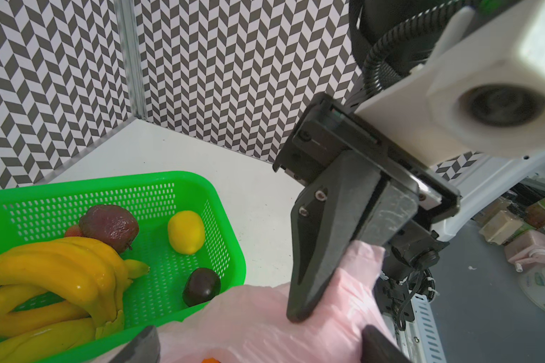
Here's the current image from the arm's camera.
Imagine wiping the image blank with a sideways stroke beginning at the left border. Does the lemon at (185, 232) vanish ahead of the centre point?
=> yes
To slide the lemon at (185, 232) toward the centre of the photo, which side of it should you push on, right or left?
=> left
